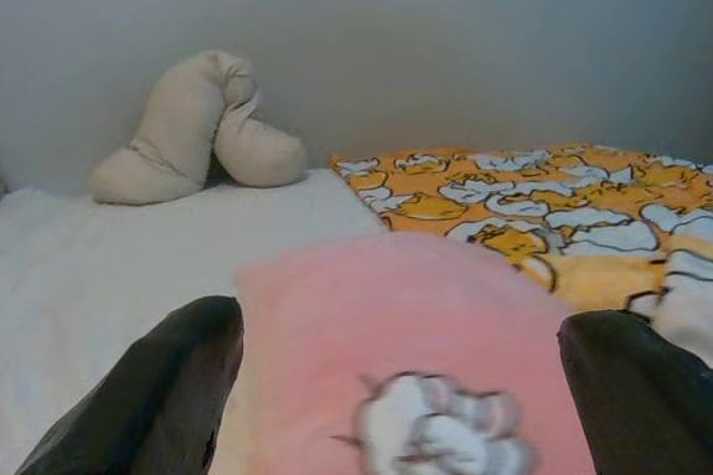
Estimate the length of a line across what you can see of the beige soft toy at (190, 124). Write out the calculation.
Real size ≈ 27.0 cm
Edges: (182, 62), (199, 189)
Size in pixels = √((199 − 182)² + (189 − 62)²) = 128 px
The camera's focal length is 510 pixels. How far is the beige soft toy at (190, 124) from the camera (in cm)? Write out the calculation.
Distance from the camera = focal length × real size / size in pixels = 510 × 27.0 / 128 = 107.6 cm
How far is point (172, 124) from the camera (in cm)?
107.1
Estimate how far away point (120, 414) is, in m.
0.063
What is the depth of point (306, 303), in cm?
33.4
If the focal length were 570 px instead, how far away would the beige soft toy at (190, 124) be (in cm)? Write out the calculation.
Distance from the camera = focal length × real size / size in pixels = 570 × 27.0 / 128 = 120.2 cm
